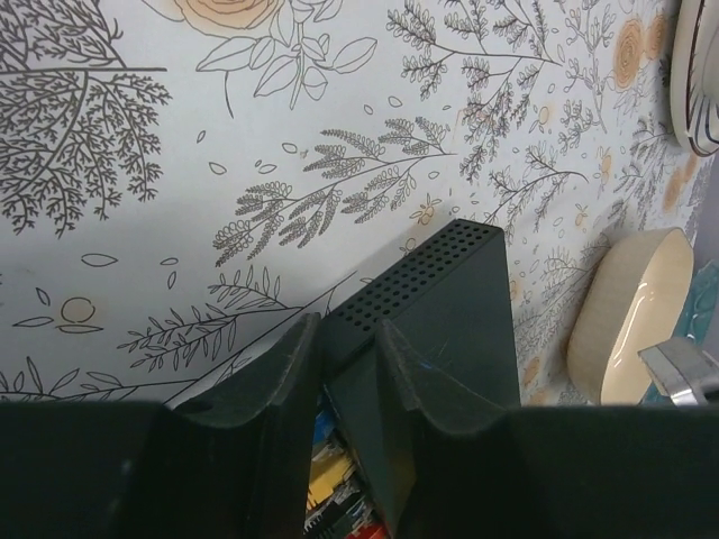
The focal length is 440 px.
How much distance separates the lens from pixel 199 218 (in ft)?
0.42

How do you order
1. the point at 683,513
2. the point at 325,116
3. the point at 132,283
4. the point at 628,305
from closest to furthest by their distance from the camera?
the point at 683,513, the point at 132,283, the point at 325,116, the point at 628,305

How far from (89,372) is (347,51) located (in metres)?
0.12

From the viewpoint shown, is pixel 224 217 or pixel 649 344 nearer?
pixel 224 217

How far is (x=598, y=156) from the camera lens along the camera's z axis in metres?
0.28

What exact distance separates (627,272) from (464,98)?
187mm

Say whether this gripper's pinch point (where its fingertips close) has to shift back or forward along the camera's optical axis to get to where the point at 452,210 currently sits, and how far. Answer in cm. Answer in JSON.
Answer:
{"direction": "forward", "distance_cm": 5.1}

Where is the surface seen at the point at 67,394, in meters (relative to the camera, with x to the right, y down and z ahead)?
(-0.077, 0.033, 0.118)

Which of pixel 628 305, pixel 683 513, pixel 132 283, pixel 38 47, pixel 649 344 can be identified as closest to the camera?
pixel 683 513

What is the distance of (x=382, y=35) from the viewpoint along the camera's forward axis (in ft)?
0.49

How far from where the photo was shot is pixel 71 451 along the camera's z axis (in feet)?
0.10

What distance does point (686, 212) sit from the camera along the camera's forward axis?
0.44 meters

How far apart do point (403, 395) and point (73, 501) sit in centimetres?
6.0

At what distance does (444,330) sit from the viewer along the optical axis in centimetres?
18.2

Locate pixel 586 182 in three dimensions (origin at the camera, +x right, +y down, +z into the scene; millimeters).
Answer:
(151, -58, 279)

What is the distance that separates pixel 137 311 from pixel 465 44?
0.518 ft

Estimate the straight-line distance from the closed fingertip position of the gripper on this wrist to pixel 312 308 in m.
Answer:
0.02

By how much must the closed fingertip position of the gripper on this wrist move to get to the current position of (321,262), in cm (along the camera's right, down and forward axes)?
(-0.9, -2.2, 1.2)

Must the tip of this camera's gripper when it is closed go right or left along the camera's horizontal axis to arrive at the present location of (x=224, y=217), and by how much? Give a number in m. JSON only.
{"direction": "left", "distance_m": 0.037}

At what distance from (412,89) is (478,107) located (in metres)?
0.04

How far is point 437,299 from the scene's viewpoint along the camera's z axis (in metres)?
0.17

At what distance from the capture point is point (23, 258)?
104 millimetres

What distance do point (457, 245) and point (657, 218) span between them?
0.30m

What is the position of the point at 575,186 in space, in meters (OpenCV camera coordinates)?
(0.139, -0.054, 0.270)

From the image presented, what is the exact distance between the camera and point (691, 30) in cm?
27.7

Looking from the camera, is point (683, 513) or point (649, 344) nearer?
point (683, 513)
